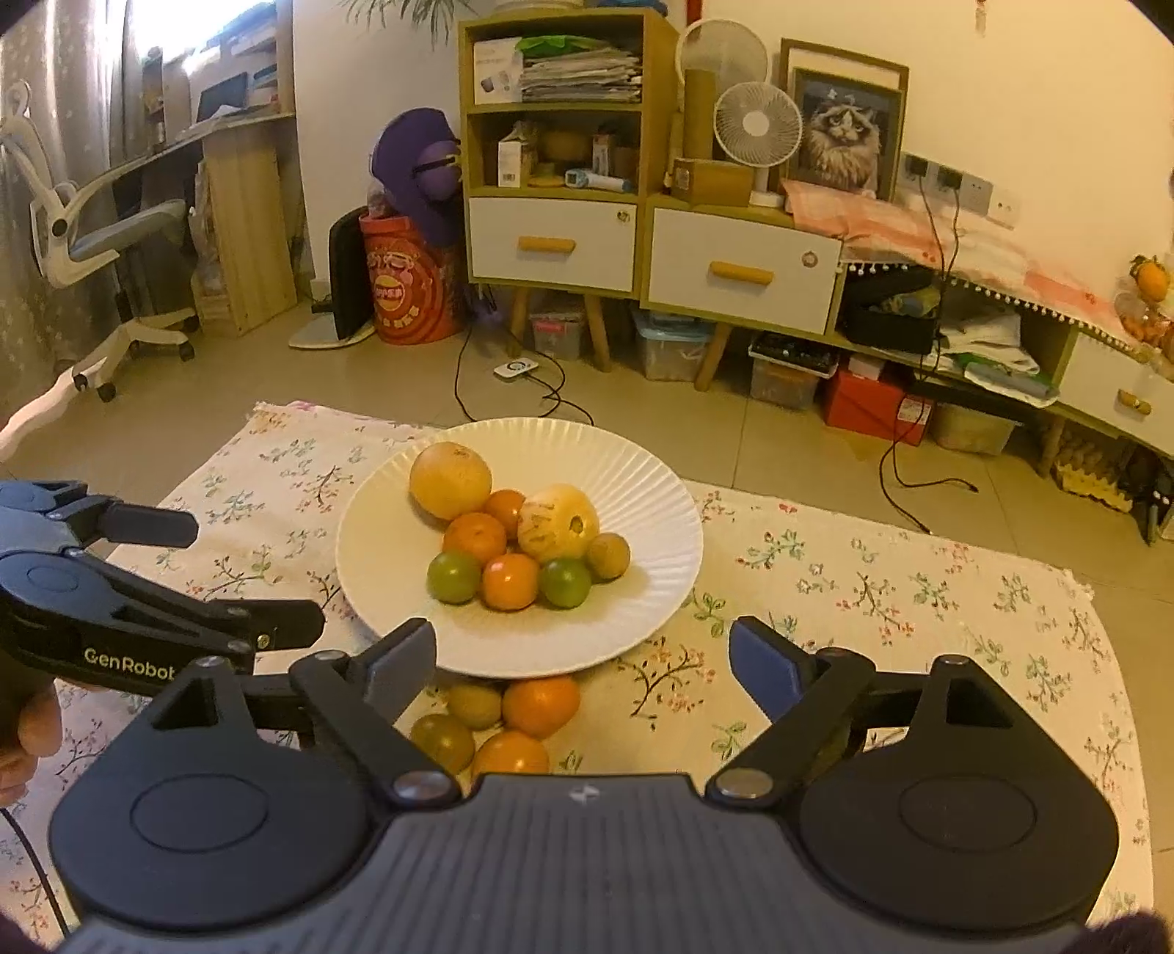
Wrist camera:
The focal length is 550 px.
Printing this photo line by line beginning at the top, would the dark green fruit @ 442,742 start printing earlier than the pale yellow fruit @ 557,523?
no
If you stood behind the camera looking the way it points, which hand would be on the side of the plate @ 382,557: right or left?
left
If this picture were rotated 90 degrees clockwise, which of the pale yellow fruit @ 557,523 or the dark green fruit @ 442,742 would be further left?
the dark green fruit
